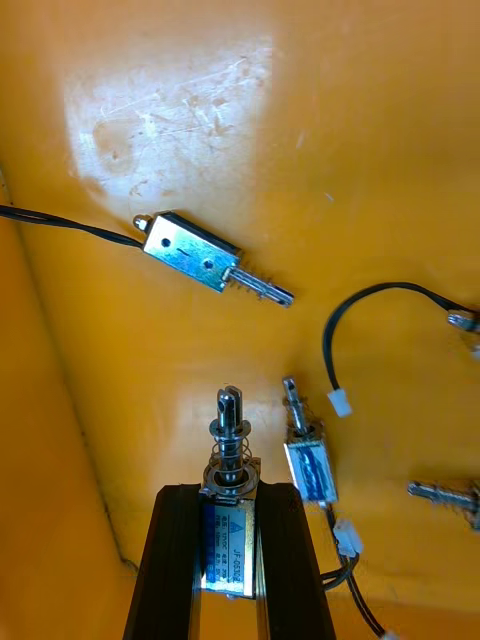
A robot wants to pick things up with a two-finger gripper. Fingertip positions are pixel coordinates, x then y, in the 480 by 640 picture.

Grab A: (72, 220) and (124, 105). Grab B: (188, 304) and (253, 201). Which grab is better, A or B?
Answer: B

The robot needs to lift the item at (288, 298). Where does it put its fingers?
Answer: [[197, 298], [240, 207]]

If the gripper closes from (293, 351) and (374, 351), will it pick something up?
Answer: Yes

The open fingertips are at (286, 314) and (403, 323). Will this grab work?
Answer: No

